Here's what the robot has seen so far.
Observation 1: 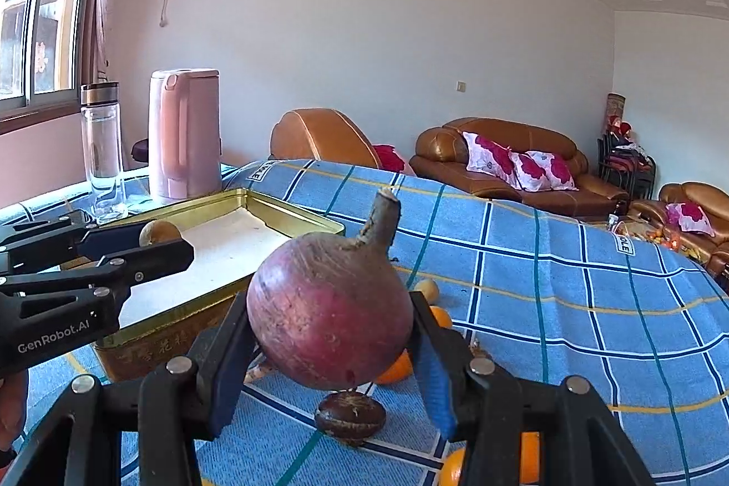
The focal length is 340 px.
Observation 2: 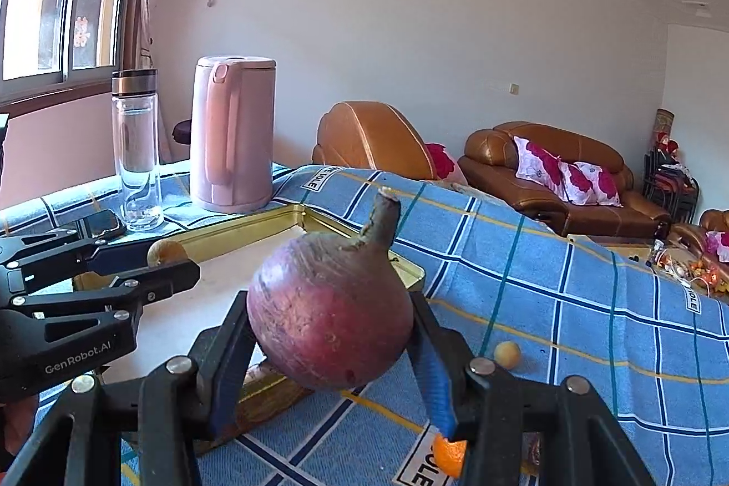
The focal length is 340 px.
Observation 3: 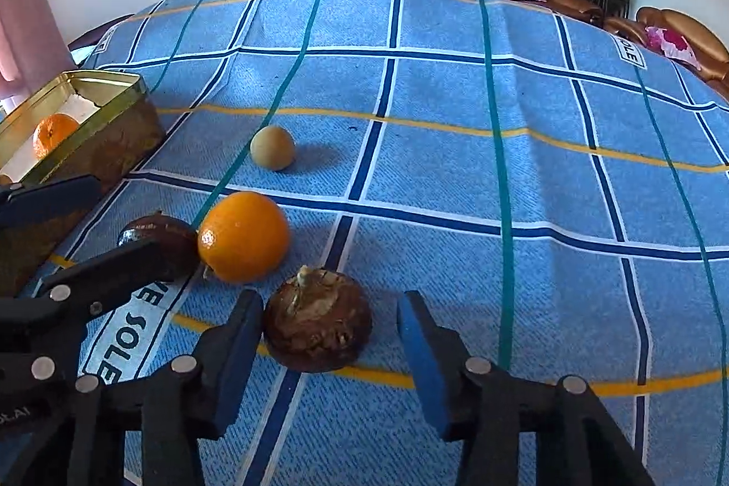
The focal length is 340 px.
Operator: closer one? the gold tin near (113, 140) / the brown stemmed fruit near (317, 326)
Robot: Of the gold tin near (113, 140) and the brown stemmed fruit near (317, 326), the shallower in depth is the brown stemmed fruit.
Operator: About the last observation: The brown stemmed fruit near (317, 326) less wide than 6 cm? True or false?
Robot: true
